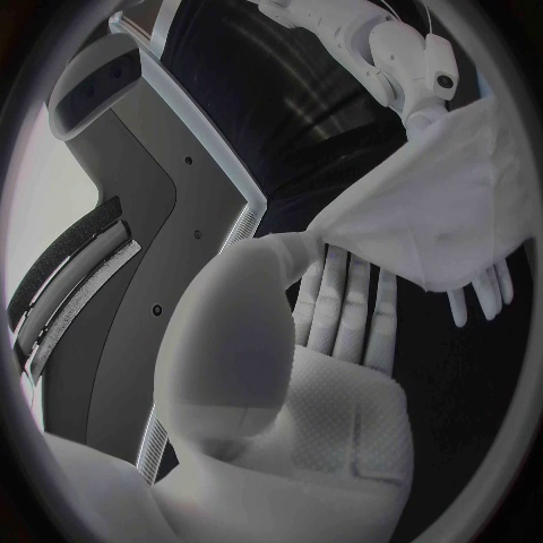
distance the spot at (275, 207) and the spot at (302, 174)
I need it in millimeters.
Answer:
382
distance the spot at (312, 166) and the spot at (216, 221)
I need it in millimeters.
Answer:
908
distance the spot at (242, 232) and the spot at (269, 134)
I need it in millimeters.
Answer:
758
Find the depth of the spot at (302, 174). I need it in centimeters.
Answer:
126.5
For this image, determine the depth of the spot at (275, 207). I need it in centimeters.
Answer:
150.3
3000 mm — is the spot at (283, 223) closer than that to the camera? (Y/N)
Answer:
Y
